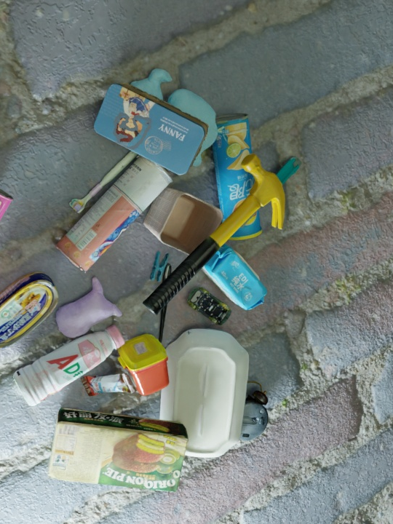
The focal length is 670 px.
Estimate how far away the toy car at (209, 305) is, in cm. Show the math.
Endpoints: (190, 291), (227, 319)
Real size ≈ 8.5 cm
Size in pixels = √((227 − 190)² + (319 − 291)²) = 46 px
Depth = focal length × real size ÷ size in pixels = 670 × 8.5 ÷ 46 = 123.8 cm
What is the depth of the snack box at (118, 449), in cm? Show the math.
Endpoints: (52, 443), (183, 459)
Real size ≈ 24.1 cm
Size in pixels = √((183 − 52)² + (459 − 443)²) = 132 px
Depth = focal length × real size ÷ size in pixels = 670 × 24.1 ÷ 132 = 122.3 cm
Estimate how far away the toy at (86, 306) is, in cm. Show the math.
Endpoints: (59, 330), (105, 297)
Real size ≈ 9.9 cm
Size in pixels = √((105 − 59)² + (330 − 297)²) = 57 px
Depth = focal length × real size ÷ size in pixels = 670 × 9.9 ÷ 57 = 116.4 cm
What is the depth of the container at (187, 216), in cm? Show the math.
Endpoints: (150, 205), (209, 235)
Real size ≈ 11.2 cm
Size in pixels = √((209 − 150)² + (235 − 205)²) = 66 px
Depth = focal length × real size ÷ size in pixels = 670 × 11.2 ÷ 66 = 113.7 cm
